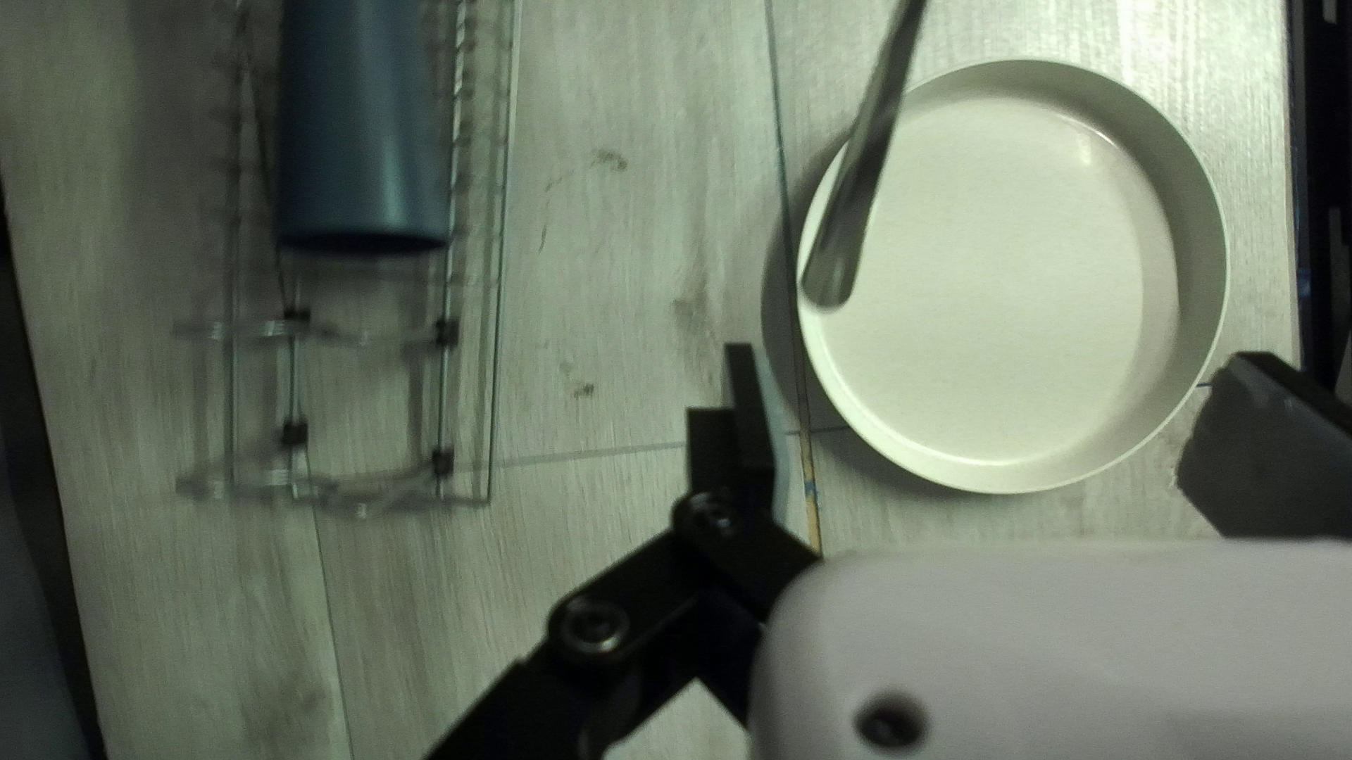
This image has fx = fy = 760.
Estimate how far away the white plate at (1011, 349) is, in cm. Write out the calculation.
Actual span ≈ 26.1 cm
Opposite edges: (923, 476), (1131, 91)
Span in pixels = √((1131 - 923)² + (476 - 91)²) = 438 px
Depth = focal length × actual span / span in pixels = 760 × 26.1 / 438 = 45.3 cm
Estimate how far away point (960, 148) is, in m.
0.462
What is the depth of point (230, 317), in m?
0.466
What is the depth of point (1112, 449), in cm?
46.6
